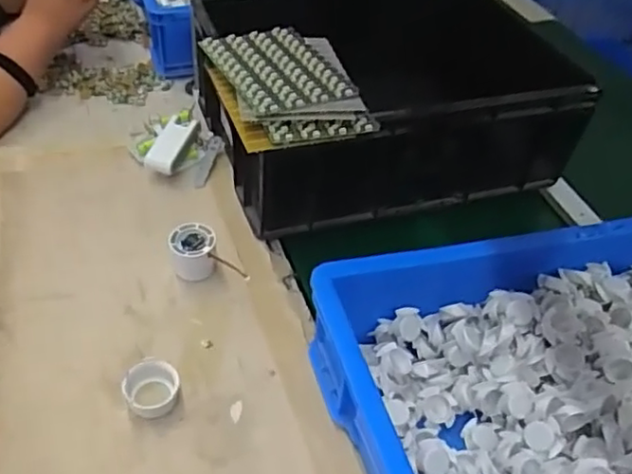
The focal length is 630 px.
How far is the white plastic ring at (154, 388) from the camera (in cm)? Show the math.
Edges: (150, 358), (150, 419)
Actual size ≈ 6.0 cm
Size in the image = 419 - 358 = 61 px
Depth = focal length * actual size / size in the image = 630 * 6.0 / 61 = 62.0 cm
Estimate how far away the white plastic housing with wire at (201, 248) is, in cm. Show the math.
Edges: (177, 275), (249, 276)
Actual size ≈ 8.5 cm
Size in the image = sqrt((249 - 177)^2 + (276 - 275)^2) = 72 px
Depth = focal length * actual size / size in the image = 630 * 8.5 / 72 = 74.4 cm
